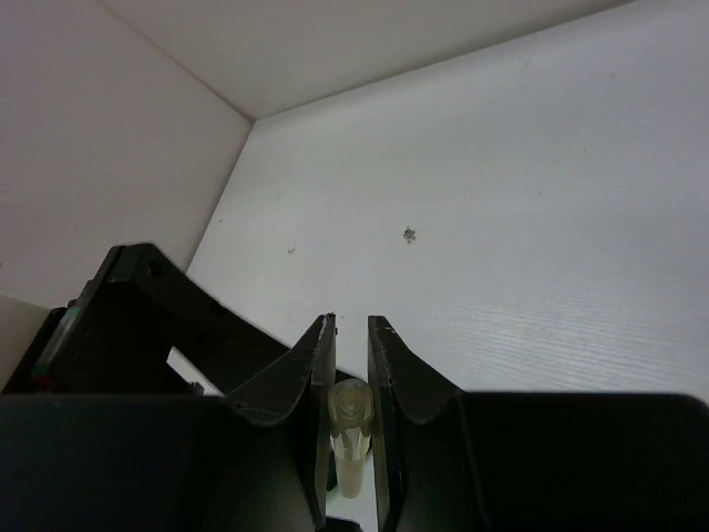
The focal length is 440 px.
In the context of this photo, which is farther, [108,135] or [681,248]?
[108,135]

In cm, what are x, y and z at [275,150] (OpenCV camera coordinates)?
(-13.5, -20.5, 78.3)

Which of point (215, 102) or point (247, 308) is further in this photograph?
point (215, 102)

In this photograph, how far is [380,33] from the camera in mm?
576

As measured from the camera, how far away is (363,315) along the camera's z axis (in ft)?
1.551

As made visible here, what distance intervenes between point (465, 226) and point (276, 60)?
1.489 feet

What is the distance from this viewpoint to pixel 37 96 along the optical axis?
0.636m

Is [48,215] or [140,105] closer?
[48,215]

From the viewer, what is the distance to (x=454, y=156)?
488 mm

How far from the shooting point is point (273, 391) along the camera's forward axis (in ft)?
0.269

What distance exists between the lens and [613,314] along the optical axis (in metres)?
0.316

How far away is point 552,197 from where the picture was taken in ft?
1.273

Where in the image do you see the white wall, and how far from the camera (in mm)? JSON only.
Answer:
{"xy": [111, 133], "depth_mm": 711}

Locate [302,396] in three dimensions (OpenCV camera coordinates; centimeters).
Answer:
(-0.9, 2.4, 8.0)

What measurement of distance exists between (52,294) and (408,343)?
0.570 meters

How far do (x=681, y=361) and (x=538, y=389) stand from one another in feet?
0.303

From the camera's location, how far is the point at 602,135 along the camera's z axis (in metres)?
0.382

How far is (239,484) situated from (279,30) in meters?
0.698
